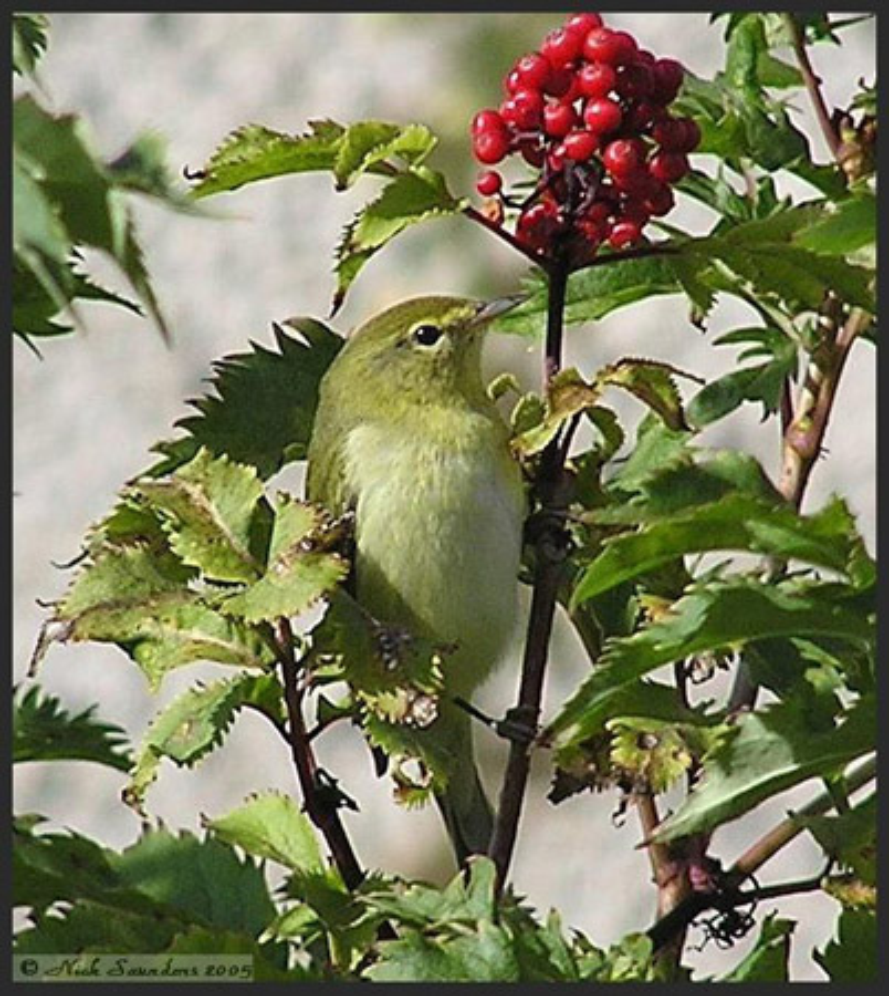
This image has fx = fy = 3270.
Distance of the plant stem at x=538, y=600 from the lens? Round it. Approximately 0.58 meters
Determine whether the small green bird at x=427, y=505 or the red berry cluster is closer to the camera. The red berry cluster
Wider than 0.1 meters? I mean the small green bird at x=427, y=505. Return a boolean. False
